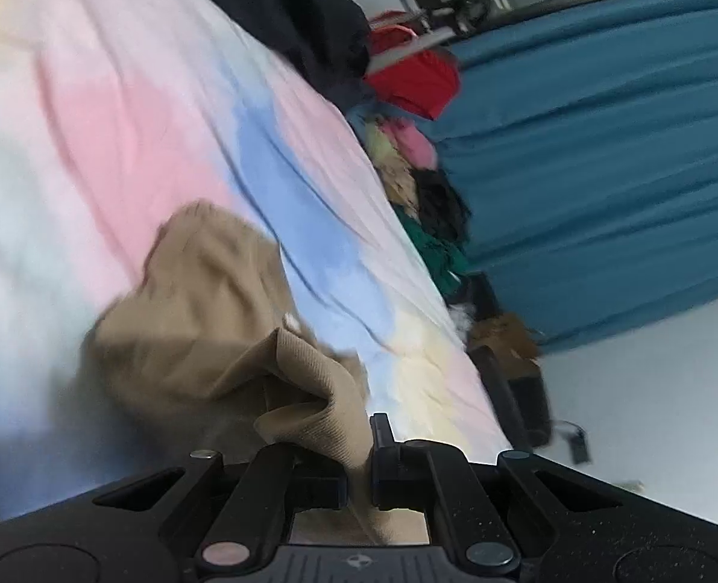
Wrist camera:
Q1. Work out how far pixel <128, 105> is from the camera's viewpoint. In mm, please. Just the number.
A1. 306

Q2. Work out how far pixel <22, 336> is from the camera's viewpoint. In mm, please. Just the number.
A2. 191

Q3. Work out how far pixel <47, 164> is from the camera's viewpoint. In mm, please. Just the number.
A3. 231

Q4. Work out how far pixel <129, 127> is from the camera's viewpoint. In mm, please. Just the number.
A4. 305

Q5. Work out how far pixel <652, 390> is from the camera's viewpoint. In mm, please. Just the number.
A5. 1750

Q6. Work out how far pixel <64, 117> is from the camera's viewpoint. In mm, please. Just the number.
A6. 245

